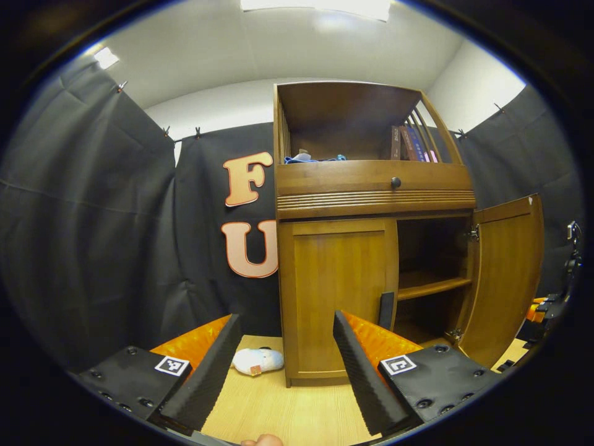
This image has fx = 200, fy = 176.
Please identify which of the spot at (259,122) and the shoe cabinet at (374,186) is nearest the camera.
shoe cabinet at (374,186)
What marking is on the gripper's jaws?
black and white square markers
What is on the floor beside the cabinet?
a white plush toy
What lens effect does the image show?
fisheye distortion with dark corners
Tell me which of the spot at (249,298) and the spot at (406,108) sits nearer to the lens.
spot at (406,108)
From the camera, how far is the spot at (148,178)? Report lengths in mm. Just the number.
768
